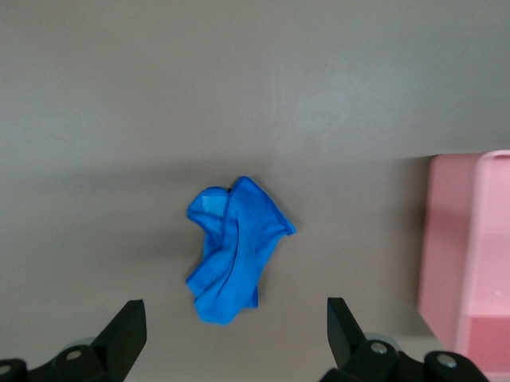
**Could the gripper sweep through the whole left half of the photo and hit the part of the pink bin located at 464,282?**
no

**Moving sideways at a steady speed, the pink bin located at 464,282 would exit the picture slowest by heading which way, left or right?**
left

